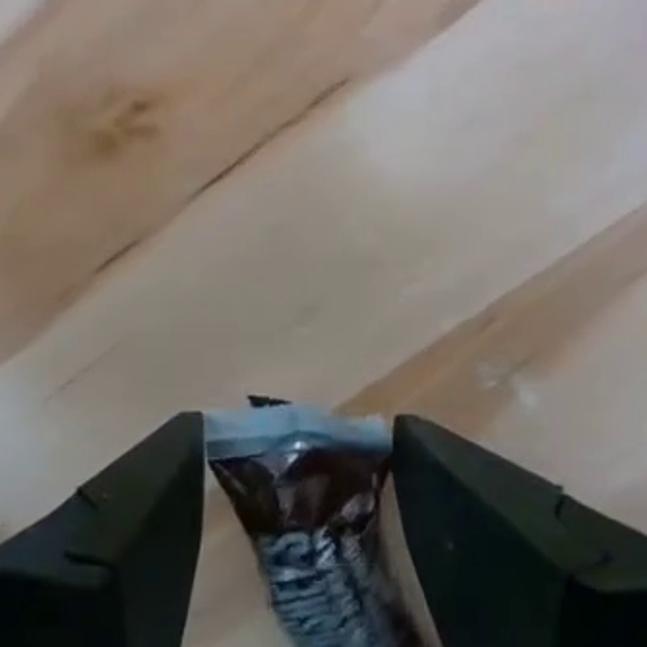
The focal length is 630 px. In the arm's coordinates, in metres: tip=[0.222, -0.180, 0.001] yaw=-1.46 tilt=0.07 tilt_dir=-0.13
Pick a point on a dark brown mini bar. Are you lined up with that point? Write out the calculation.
Dark brown mini bar: pixel (295, 510)
Where the gripper would land: (302, 440)
Error right in the image: about -0.002 m
Error up in the image: about -0.008 m
Image right, in the arm's axes = (cos(yaw), sin(yaw)) = (cos(-1.46), sin(-1.46)) = (0.111, -0.994)
Image up, in the arm's axes = (-sin(yaw), cos(yaw)) = (0.994, 0.111)
Move = error right * image right + error up * image up = -0.002 * (0.111, -0.994) + (-0.008) * (0.994, 0.111) = (-0.008, 0.001) m
New position = tip + move = (0.222, -0.180) + (-0.008, 0.001) = (0.214, -0.179) m
Distance to move = sqrt((-0.008)^2 + 0.001^2) = 0.008 m
Lined up (within 0.02 m)? 0.008 < 0.02, so yes
